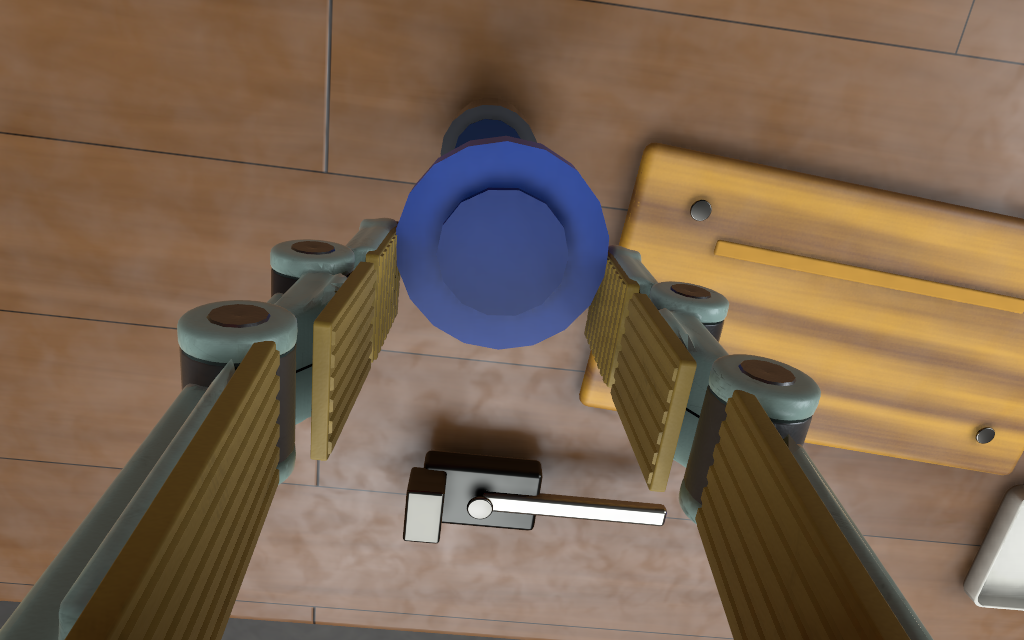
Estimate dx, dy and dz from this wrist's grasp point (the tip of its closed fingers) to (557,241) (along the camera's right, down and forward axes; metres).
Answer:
(0.018, -0.019, -0.002)

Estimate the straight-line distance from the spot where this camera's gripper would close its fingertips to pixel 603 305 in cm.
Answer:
3.3

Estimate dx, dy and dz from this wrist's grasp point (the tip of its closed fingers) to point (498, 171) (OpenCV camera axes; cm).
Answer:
(0.0, -3.9, -0.6)

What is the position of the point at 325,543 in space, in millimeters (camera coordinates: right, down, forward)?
(-174, 208, 614)

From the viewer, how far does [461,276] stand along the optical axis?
0.660ft

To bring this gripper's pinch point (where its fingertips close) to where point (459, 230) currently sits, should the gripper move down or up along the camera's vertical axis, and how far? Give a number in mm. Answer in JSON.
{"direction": "up", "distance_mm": 22}

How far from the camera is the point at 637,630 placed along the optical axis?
2.177 feet

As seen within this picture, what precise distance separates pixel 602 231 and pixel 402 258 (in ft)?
0.20

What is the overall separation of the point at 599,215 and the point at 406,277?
0.205 ft

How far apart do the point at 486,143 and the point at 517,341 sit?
63 millimetres

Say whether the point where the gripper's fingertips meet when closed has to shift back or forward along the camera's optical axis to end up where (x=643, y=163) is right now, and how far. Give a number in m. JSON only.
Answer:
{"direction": "forward", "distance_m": 0.282}

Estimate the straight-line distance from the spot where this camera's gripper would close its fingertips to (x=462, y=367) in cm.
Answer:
35.8

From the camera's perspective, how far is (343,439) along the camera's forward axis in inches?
22.63

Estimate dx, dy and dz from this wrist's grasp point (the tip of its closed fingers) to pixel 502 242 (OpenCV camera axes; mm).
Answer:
(2, -18, -2)

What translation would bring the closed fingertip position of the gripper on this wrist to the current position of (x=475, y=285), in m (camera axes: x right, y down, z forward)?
(-0.007, -0.006, 0.002)

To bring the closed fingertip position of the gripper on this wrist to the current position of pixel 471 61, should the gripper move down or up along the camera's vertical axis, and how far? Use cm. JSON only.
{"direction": "up", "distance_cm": 17.8}

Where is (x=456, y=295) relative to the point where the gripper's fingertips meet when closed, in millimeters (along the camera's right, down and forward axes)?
(-13, -3, 3)

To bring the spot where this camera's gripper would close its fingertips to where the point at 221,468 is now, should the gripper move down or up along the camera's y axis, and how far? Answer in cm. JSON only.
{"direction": "down", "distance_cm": 2.5}

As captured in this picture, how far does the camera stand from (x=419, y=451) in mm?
581

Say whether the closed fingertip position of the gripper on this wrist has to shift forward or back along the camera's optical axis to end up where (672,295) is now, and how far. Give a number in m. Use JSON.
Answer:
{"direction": "back", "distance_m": 0.027}
